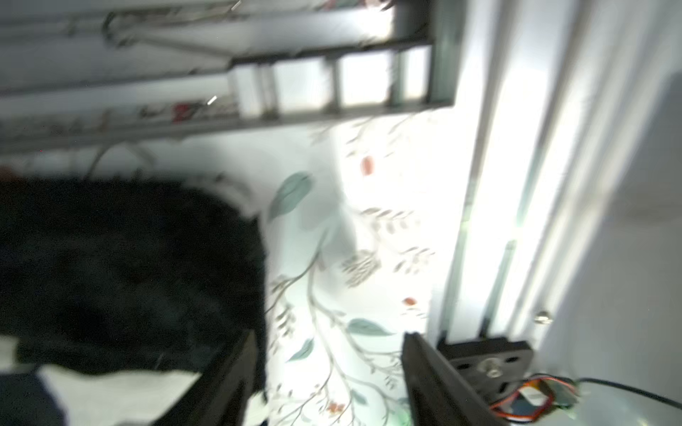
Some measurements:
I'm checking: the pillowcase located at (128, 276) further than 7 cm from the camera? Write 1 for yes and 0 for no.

1

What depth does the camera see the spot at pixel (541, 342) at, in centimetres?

Close to 17.9 cm.

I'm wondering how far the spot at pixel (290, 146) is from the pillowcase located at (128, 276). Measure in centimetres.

The distance is about 10.2 cm.

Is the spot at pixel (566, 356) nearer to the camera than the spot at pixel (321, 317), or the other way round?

The spot at pixel (321, 317) is in front.

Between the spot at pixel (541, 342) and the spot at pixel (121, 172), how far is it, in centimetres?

Roughly 28.1 cm in a straight line.

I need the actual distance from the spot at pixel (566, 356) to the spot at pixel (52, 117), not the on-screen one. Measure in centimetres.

Just about 36.3 cm.

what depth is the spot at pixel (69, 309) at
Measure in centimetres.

Somewhere near 12.4 cm.

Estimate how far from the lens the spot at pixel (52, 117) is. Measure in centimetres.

That's 11.8 cm.

